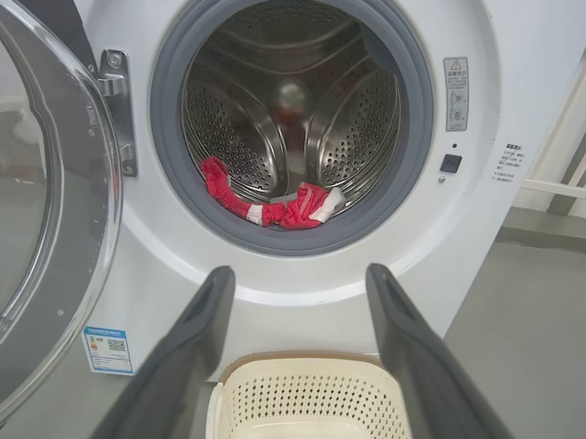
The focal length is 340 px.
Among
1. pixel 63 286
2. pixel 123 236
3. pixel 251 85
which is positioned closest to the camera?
pixel 63 286

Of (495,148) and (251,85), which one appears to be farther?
(251,85)

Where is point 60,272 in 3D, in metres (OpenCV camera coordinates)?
(-0.191, 0.044, 0.276)

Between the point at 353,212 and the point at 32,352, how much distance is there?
0.380 m

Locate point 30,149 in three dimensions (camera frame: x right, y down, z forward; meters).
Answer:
(-0.205, -0.055, 0.262)

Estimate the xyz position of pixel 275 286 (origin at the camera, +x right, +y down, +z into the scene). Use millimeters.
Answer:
(-26, 102, 506)

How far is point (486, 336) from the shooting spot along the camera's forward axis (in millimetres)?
820

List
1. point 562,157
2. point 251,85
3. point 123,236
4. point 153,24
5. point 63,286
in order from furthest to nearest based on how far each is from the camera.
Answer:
point 562,157 → point 251,85 → point 123,236 → point 153,24 → point 63,286

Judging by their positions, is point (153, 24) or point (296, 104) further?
point (296, 104)

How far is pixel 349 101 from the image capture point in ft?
2.131

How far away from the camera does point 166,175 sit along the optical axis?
0.424 m

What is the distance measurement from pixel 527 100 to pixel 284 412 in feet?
1.873

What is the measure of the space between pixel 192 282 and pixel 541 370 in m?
0.796

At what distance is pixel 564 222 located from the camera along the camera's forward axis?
140.4 centimetres

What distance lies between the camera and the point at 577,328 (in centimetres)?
88.2

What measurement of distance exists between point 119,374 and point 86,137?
512 mm

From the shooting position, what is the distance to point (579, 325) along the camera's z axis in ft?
2.927

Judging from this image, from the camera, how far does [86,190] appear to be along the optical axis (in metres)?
0.267

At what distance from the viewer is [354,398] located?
1.843 ft

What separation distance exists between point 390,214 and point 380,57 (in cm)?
19.8

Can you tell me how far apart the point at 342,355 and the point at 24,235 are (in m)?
0.452

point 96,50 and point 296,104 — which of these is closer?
point 96,50

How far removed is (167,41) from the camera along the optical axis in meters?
0.351
